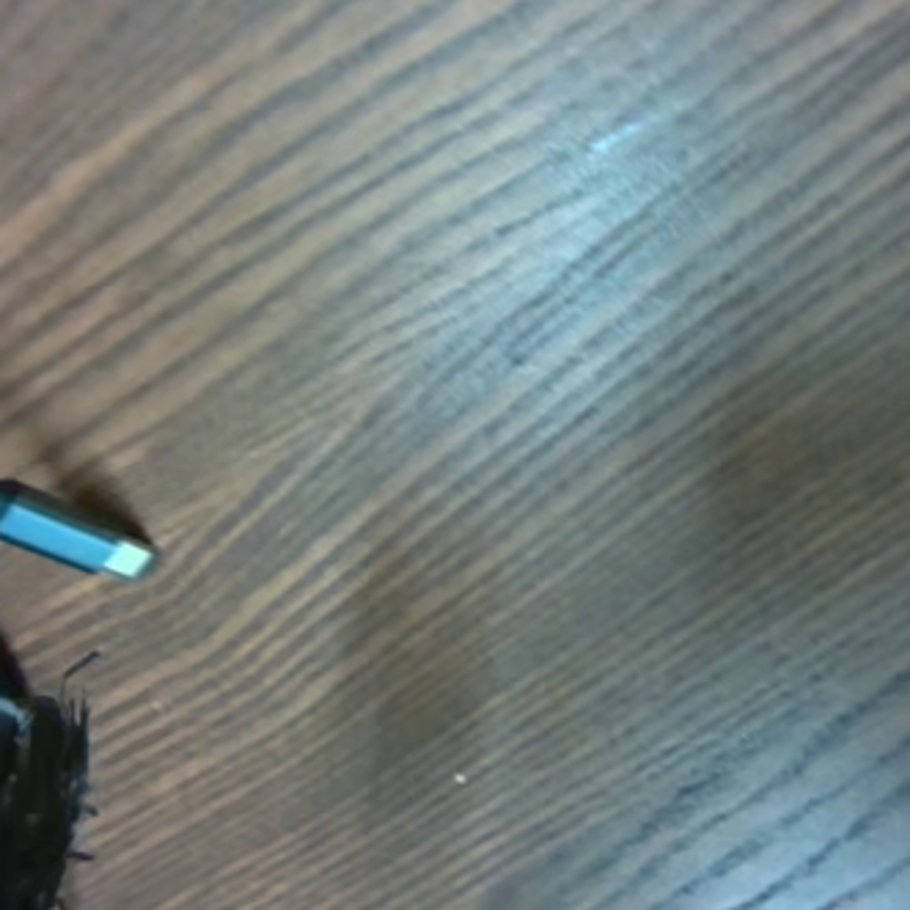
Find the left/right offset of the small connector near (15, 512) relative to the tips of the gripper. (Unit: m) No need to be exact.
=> Looks like 0.10 meters to the left.
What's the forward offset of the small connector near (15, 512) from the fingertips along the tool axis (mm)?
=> 68 millimeters along the approach axis.
